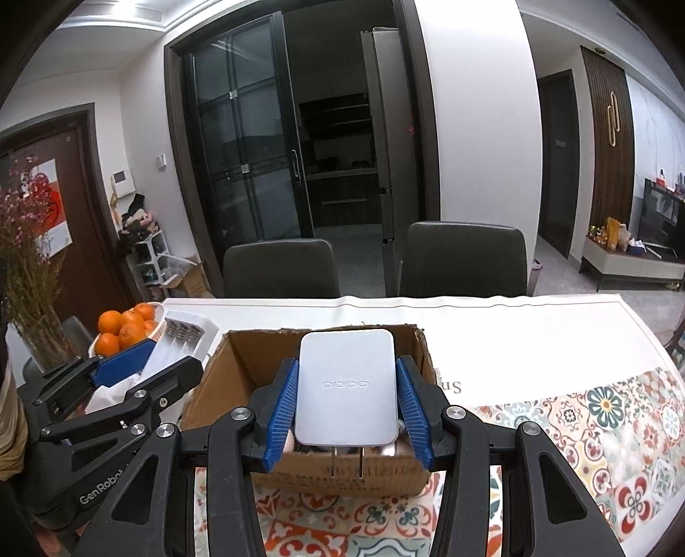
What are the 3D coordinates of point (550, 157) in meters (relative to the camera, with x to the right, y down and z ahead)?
(2.458, -1.651, 2.133)

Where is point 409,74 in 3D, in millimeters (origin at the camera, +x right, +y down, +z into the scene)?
(332, -1173, 1008)

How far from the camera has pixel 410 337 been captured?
0.281 meters

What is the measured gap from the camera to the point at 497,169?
105.2 cm

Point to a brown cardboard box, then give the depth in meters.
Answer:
[240,377], 0.315 meters

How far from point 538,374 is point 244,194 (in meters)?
1.672

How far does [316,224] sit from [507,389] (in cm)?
330.8

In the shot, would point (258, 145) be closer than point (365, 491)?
No

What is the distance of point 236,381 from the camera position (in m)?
0.303

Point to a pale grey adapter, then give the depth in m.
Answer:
(347, 386), 0.104 m

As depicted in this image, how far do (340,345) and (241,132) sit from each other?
5.364 ft

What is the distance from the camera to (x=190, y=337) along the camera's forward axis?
0.148 meters

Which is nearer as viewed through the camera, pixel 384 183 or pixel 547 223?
pixel 384 183

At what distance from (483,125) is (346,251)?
1.916 m

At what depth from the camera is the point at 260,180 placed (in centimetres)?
141.5

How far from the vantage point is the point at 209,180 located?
1437 mm

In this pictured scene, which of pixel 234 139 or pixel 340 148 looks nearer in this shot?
pixel 234 139

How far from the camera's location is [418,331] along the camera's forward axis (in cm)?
26.9

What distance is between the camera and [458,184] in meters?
1.140
